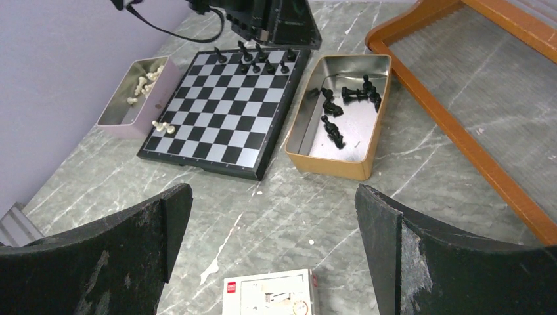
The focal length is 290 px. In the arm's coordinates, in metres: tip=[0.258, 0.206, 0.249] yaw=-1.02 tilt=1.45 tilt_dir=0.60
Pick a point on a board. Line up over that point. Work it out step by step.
Board: pixel (226, 107)
Where the gripper would land: (344, 274)
Offset right in the picture ≈ -0.183 m
Offset up in the picture ≈ 0.300 m
Picture right, in the arm's axes = (cos(yaw), sin(yaw)) = (cos(-1.02), sin(-1.02)) = (0.523, -0.852)
Picture up, in the arm's axes = (-sin(yaw), cos(yaw)) = (0.852, 0.523)
Move = offset right * picture right + offset up * picture up = -0.183 * (0.523, -0.852) + 0.300 * (0.852, 0.523) = (0.160, 0.313) m
New position = tip + move = (0.258, 0.206) + (0.160, 0.313) = (0.418, 0.519) m
Distance to move = sqrt(0.160^2 + 0.313^2) = 0.352 m
Already lined up (within 0.02 m)? 0.352 >= 0.02, so no
